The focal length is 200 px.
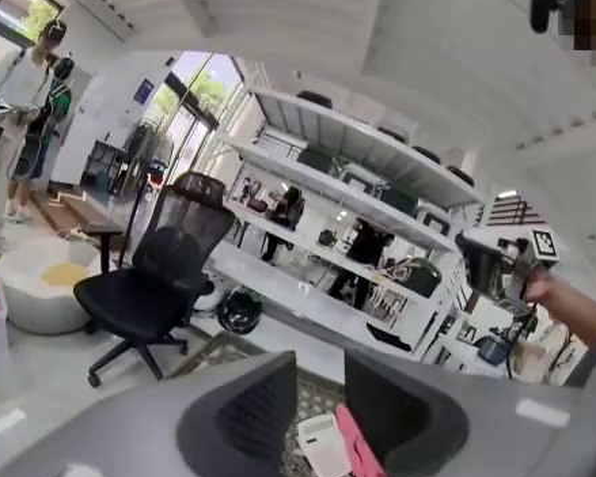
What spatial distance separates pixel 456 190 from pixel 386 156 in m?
0.604

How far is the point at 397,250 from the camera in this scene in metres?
4.801

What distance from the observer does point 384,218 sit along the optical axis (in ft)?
4.791

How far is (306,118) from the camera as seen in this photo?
1486mm

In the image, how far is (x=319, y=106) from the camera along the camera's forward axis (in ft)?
4.102

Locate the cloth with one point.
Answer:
(361, 451)

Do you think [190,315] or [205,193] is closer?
[190,315]

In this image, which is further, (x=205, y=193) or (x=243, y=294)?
(x=243, y=294)

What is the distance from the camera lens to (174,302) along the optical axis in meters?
0.991

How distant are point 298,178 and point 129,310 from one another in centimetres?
144.5

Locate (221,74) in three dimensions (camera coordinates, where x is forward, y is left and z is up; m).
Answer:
(5.001, 2.280, 4.836)

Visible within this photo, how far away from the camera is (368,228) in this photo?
2.318 meters

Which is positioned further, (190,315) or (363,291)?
(363,291)

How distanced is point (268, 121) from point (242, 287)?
61.34 inches

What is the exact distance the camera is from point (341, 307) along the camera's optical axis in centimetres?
170.6

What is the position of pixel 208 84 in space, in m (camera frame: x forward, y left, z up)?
(4.809, 2.540, 4.302)

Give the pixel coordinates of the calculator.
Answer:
(321, 446)

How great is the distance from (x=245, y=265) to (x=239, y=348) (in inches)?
40.48

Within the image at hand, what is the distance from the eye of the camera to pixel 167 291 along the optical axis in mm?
1063
